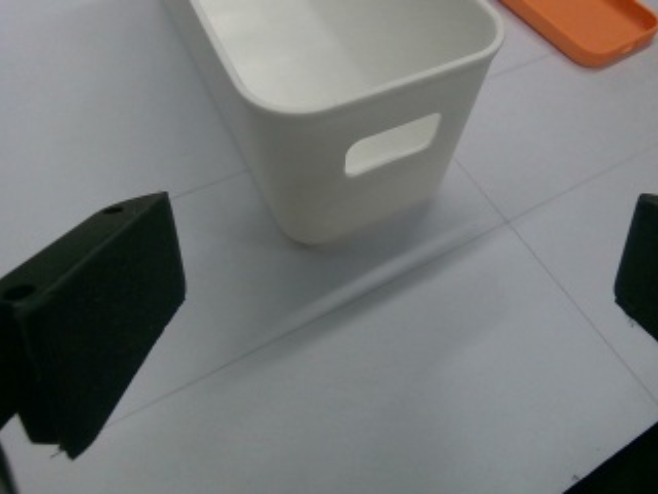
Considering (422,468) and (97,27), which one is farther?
(97,27)

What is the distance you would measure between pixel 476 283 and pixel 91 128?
0.731 feet

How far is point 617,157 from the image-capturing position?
24.0cm

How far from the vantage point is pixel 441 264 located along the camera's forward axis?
211 mm

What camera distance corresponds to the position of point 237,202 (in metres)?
0.231

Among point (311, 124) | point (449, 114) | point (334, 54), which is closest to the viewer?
point (311, 124)

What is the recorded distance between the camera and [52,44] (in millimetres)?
295

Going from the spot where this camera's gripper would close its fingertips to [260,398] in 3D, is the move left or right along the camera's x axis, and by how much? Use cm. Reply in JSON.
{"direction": "left", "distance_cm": 4.2}

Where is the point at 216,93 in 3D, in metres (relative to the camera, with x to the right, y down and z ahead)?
(-0.057, -0.080, 0.237)

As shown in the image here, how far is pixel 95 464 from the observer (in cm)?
17.3

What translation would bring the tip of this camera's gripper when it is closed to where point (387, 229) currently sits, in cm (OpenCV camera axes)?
(1.5, -0.4, 11.4)

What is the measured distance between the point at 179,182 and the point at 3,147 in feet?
0.324

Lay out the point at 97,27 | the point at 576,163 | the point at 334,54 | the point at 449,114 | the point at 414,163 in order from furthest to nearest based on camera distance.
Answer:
the point at 97,27, the point at 334,54, the point at 576,163, the point at 414,163, the point at 449,114

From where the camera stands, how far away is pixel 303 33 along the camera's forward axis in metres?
0.294

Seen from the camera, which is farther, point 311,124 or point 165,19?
point 165,19

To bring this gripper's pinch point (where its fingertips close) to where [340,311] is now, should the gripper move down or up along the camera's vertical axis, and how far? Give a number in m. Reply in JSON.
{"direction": "down", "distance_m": 0.033}

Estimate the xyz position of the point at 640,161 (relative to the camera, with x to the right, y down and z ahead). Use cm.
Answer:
(17.8, -4.9, 23.8)

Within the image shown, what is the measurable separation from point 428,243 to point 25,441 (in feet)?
0.601

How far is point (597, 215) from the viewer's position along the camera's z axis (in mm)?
222

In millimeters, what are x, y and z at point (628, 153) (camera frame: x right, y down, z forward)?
(173, -54, 241)

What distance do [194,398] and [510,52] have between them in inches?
10.94

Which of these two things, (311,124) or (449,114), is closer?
(311,124)

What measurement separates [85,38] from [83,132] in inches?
3.31

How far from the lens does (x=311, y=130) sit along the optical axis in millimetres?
140

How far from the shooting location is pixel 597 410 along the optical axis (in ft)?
0.572

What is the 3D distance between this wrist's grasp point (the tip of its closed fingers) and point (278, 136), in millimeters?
57

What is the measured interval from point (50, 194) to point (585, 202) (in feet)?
0.905
